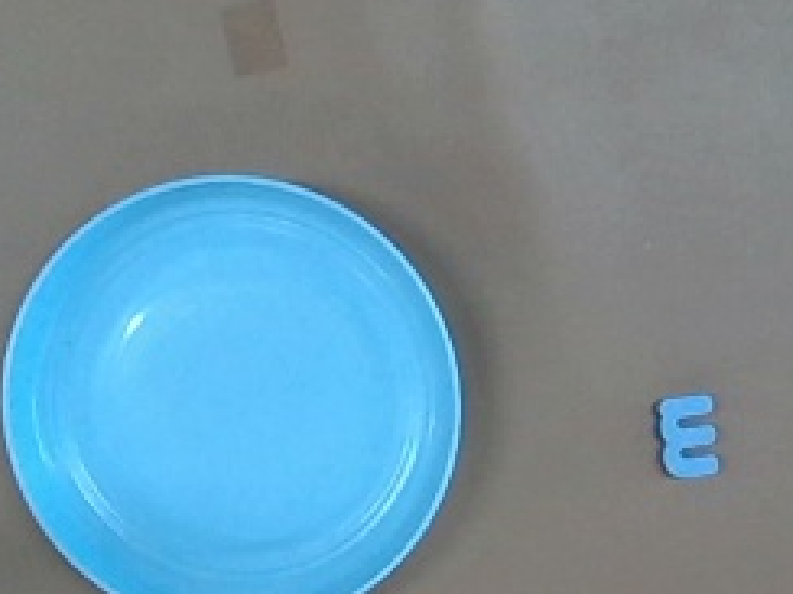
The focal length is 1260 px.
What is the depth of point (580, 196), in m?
0.553
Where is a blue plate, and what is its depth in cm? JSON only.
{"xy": [235, 404], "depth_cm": 56.1}
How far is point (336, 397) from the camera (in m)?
0.561
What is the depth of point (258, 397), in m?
0.561
